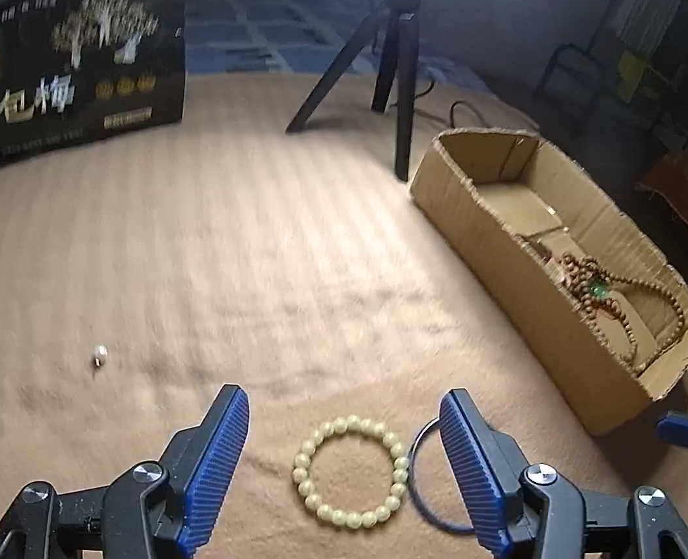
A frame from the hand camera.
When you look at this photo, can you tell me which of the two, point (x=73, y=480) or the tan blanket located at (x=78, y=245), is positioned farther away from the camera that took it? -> tan blanket located at (x=78, y=245)
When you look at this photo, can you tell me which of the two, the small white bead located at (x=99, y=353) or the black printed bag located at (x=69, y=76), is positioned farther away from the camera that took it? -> black printed bag
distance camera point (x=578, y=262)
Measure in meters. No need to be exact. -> 0.31
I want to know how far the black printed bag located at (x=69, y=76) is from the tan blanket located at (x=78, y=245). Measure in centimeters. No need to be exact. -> 16
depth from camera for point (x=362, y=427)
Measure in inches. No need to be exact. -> 8
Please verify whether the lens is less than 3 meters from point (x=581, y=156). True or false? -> True
